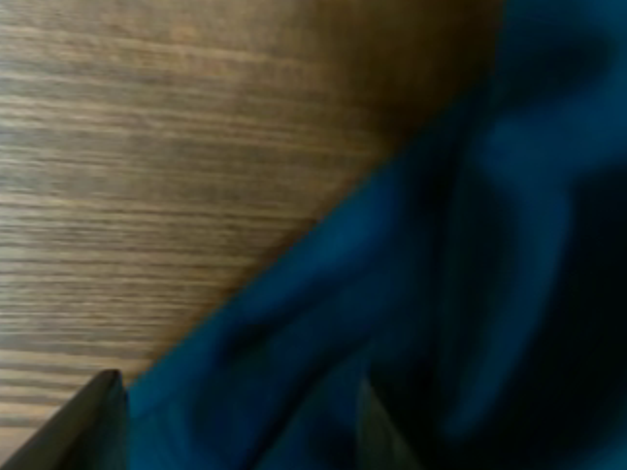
- How far ahead of the fingertips, in the direction they point, is the deep-blue garment at column 585, row 286?
- About 4.2 cm along the axis.
- In this wrist-cam shot, is the deep-blue garment at column 585, row 286 on the left or the right side of the fingers?
- The answer is right.
